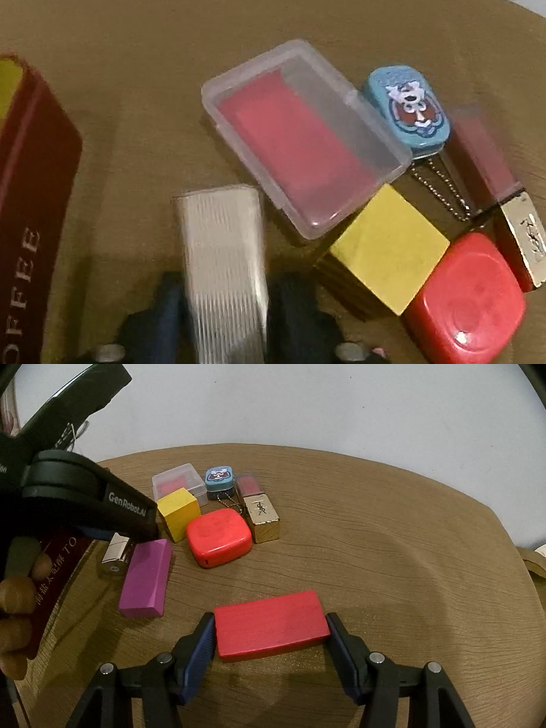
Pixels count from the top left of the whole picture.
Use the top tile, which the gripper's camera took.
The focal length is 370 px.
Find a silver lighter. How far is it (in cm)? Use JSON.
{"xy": [226, 296], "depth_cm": 10.5}
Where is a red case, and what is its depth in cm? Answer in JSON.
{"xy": [465, 303], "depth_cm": 10.6}
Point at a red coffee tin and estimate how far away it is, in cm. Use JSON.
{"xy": [19, 225], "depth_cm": 10.1}
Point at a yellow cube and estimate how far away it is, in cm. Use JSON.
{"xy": [389, 255], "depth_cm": 10.1}
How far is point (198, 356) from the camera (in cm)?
10.0
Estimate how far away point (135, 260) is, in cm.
12.8
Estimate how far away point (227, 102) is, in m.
0.142
